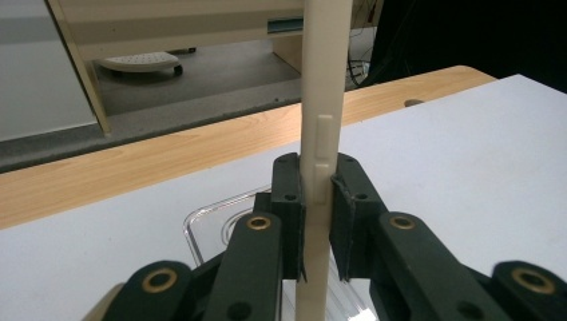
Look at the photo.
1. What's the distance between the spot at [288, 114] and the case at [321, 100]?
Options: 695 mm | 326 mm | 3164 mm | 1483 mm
326 mm
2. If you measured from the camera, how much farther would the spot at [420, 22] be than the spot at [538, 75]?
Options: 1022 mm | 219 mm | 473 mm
219 mm
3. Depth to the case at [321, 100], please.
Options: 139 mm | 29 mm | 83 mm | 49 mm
83 mm
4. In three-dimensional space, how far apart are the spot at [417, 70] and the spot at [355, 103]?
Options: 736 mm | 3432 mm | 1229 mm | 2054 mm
1229 mm
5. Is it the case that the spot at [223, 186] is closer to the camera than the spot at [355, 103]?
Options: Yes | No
Yes
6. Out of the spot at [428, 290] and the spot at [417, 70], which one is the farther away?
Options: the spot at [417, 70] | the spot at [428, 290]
the spot at [417, 70]
